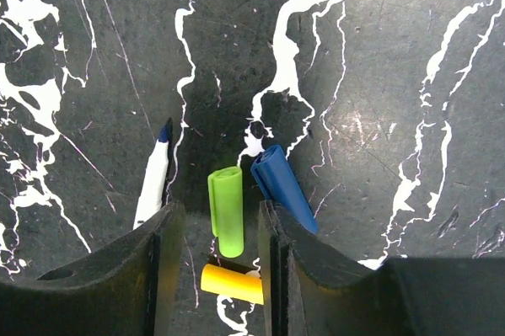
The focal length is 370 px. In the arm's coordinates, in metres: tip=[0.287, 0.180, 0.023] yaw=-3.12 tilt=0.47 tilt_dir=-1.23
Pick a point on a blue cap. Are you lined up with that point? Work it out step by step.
Blue cap: at (271, 170)
Spot straight below the gripper: (221, 206)
Offset right in the image ≈ 0.019 m
Offset up in the image ≈ 0.017 m
Image right, in the arm's axes = (cos(yaw), sin(yaw)) = (cos(-3.12), sin(-3.12)) = (-1.000, -0.022)
Image up, in the arm's axes = (-sin(yaw), cos(yaw)) = (0.022, -1.000)
Move = offset right · image right + offset up · image up = 0.019 · (-1.000, -0.022) + 0.017 · (0.022, -1.000) = (-0.019, -0.017) m
Target = tip + move = (0.287, 0.180) + (-0.019, -0.017) = (0.268, 0.163) m
Distance to move = √((-0.019)² + (-0.017)²) = 0.025 m
Lined up (within 0.02 m)? 0.025 ≥ 0.02, so no
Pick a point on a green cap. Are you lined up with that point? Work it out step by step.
Green cap: at (226, 178)
Spot straight below the gripper: (221, 206)
Offset right in the image ≈ 0.002 m
Offset up in the image ≈ 0.012 m
Image right, in the arm's axes = (cos(yaw), sin(yaw)) = (cos(-3.12), sin(-3.12)) = (-1.000, -0.022)
Image up, in the arm's axes = (-sin(yaw), cos(yaw)) = (0.022, -1.000)
Move = offset right · image right + offset up · image up = 0.002 · (-1.000, -0.022) + 0.012 · (0.022, -1.000) = (-0.002, -0.012) m
Target = tip + move = (0.287, 0.180) + (-0.002, -0.012) = (0.285, 0.168) m
Distance to move = √((-0.002)² + (-0.012)²) = 0.012 m
Lined up (within 0.02 m)? 0.012 < 0.02, so yes
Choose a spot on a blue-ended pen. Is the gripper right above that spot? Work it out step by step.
Blue-ended pen: at (157, 166)
Spot straight below the gripper: (221, 206)
Offset right in the image ≈ -0.028 m
Offset up in the image ≈ 0.015 m
Image right, in the arm's axes = (cos(yaw), sin(yaw)) = (cos(-3.12), sin(-3.12)) = (-1.000, -0.022)
Image up, in the arm's axes = (-sin(yaw), cos(yaw)) = (0.022, -1.000)
Move = offset right · image right + offset up · image up = -0.028 · (-1.000, -0.022) + 0.015 · (0.022, -1.000) = (0.028, -0.014) m
Target = tip + move = (0.287, 0.180) + (0.028, -0.014) = (0.315, 0.166) m
Distance to move = √(0.028² + (-0.014)²) = 0.031 m
Lined up (within 0.02 m)? 0.031 ≥ 0.02, so no
